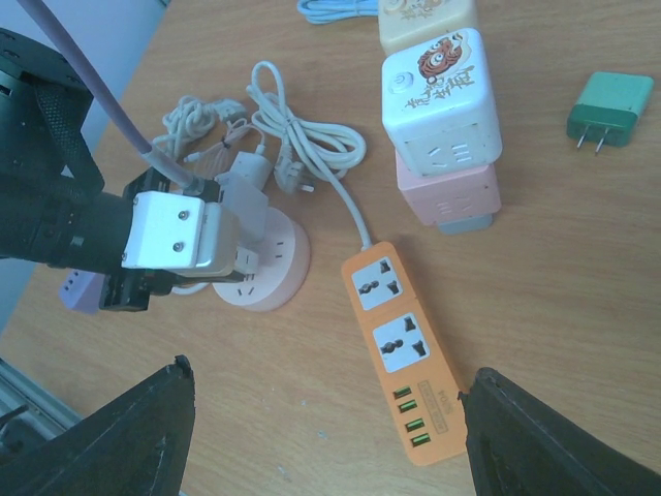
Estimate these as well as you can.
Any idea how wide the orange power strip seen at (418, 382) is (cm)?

4.8 cm

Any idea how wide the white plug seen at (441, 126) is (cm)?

5.6 cm

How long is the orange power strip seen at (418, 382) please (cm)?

15.5 cm

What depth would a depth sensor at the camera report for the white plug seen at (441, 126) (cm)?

21.3 cm

